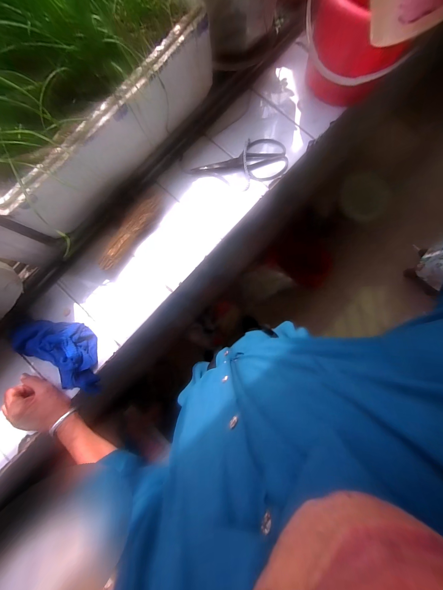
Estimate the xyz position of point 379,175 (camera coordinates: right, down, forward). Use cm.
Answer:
(93.2, -70.9, 133.3)

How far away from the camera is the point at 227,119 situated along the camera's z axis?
0.49 metres

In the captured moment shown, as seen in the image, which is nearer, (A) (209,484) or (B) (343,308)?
(A) (209,484)

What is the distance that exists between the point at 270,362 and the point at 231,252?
0.89 m

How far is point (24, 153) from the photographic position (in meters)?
0.32

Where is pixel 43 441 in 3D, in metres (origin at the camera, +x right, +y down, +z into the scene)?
(-0.369, 0.305, 0.469)

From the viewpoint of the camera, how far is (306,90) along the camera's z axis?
0.49 m

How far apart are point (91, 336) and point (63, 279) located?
0.13m

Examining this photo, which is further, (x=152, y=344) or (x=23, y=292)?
(x=152, y=344)

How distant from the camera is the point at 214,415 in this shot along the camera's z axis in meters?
0.29

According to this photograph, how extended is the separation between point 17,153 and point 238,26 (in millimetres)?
426

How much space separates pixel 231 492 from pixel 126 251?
426 mm

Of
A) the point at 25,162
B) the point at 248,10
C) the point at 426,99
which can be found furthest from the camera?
the point at 426,99

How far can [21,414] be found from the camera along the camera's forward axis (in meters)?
0.40

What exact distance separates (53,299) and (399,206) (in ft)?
5.69

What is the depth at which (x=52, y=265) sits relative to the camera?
44.9cm

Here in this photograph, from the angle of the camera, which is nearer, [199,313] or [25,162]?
[25,162]

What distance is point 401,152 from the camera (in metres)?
1.28

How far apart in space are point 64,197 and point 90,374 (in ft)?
1.07

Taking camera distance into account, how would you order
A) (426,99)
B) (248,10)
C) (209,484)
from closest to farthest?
(209,484)
(248,10)
(426,99)

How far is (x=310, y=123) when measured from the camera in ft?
1.61

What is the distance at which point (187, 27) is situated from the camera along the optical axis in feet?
1.13

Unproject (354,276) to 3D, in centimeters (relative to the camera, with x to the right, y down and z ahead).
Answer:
(76.3, -10.6, 129.8)
